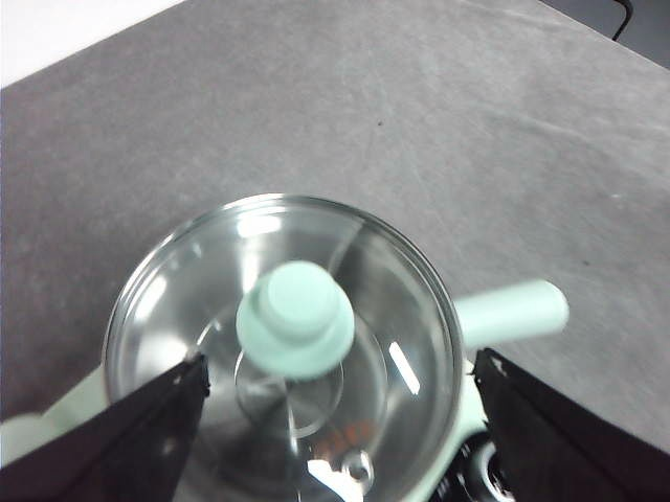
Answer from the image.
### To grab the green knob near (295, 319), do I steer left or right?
left

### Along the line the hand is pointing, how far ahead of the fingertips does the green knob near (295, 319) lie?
around 5.5 cm

